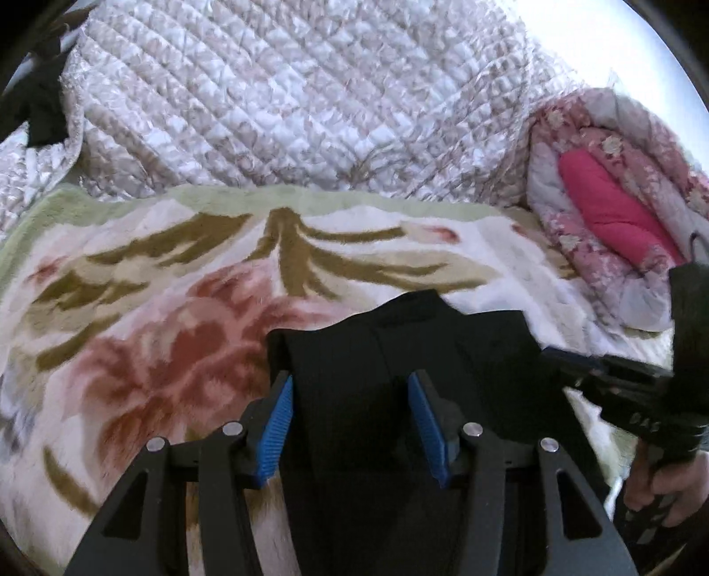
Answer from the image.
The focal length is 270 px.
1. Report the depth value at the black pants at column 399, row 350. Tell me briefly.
Around 6.3 in.
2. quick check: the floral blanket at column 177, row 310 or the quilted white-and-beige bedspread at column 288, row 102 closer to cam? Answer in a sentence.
The floral blanket is closer.
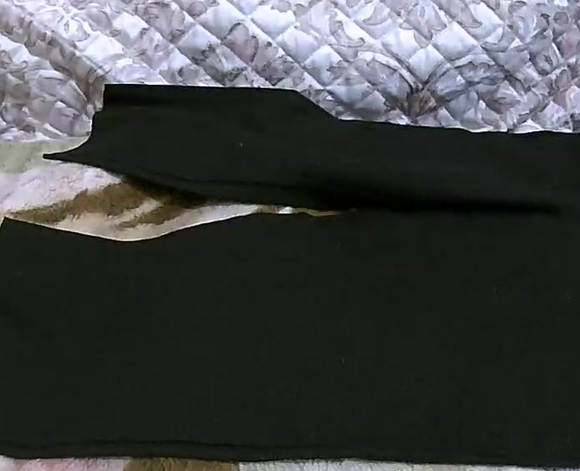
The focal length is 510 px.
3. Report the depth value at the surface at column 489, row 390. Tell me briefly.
Around 8.9 in.
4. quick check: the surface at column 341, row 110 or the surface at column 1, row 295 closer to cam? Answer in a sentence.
The surface at column 1, row 295 is closer.
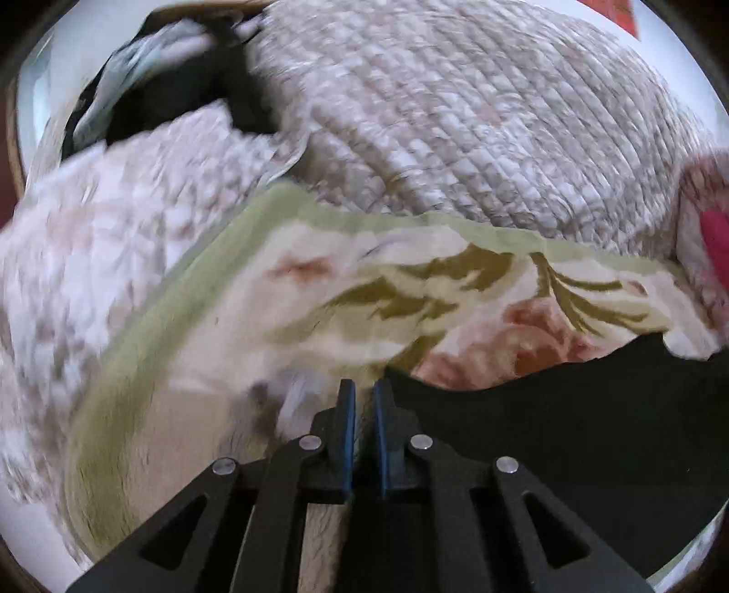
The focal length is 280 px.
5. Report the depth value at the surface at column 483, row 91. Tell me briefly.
Around 11.8 in.
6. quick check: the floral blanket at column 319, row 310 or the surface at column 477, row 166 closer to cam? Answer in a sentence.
The floral blanket at column 319, row 310 is closer.
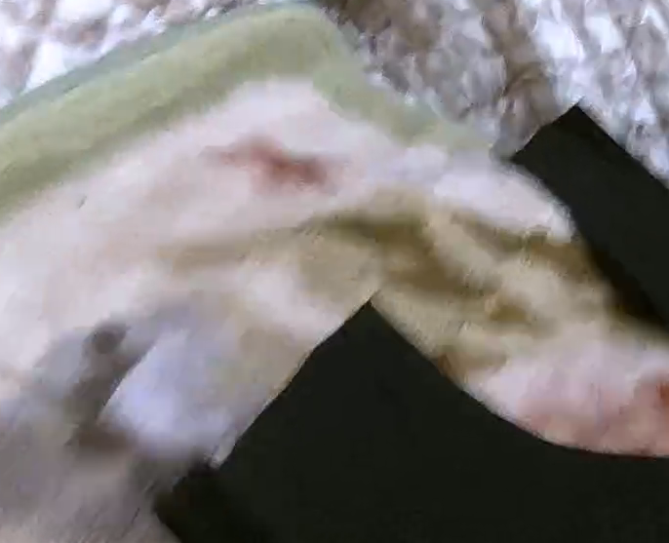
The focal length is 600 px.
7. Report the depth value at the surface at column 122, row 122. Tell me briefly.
Around 10.0 in.
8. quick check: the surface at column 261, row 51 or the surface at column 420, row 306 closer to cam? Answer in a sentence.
The surface at column 420, row 306 is closer.
